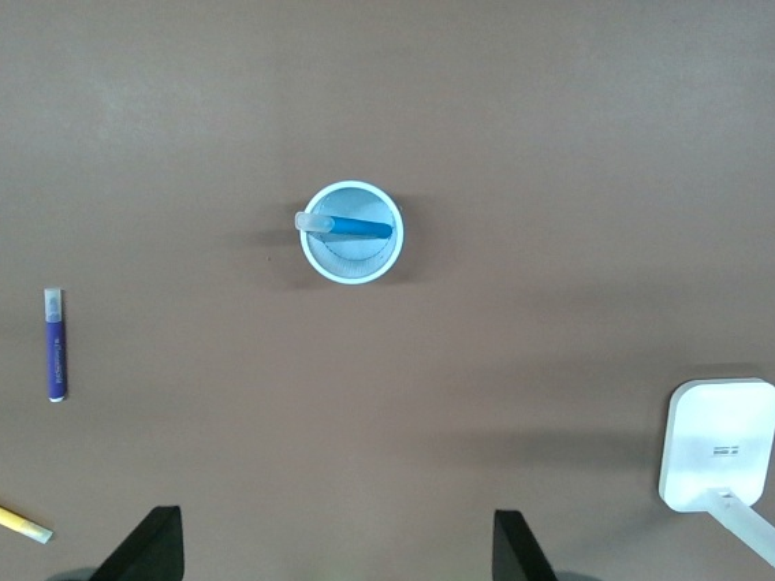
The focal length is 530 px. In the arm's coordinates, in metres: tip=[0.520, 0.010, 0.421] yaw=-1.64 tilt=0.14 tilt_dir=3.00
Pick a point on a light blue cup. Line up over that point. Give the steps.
Light blue cup: at (354, 264)
Spot straight below the gripper: (367, 284)
Offset right in the image ~ -0.013 m
Offset up in the image ~ 0.025 m
Image right, in the arm's axes = (cos(yaw), sin(yaw)) = (cos(-1.64), sin(-1.64)) = (-0.069, -0.998)
Image up, in the arm's axes = (-sin(yaw), cos(yaw)) = (0.998, -0.069)
Move = offset right * image right + offset up * image up = -0.013 * (-0.069, -0.998) + 0.025 * (0.998, -0.069) = (0.026, 0.011) m
New position = tip + move = (0.520, 0.010) + (0.026, 0.011) = (0.546, 0.021) m
Length of the move = sqrt(0.026**2 + 0.011**2) = 0.028 m
Lined up to begin with (within 0.02 m)? 0.028 >= 0.02, so no
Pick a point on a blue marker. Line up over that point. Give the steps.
Blue marker: at (350, 227)
Spot straight below the gripper: (367, 284)
Offset right in the image ~ -0.015 m
Offset up in the image ~ 0.066 m
Image right, in the arm's axes = (cos(yaw), sin(yaw)) = (cos(-1.64), sin(-1.64)) = (-0.069, -0.998)
Image up, in the arm's axes = (-sin(yaw), cos(yaw)) = (0.998, -0.069)
Move = offset right * image right + offset up * image up = -0.015 * (-0.069, -0.998) + 0.066 * (0.998, -0.069) = (0.067, 0.010) m
New position = tip + move = (0.520, 0.010) + (0.067, 0.010) = (0.587, 0.020) m
Length of the move = sqrt(0.067**2 + 0.010**2) = 0.068 m
Lined up to begin with (within 0.02 m)? 0.068 >= 0.02, so no
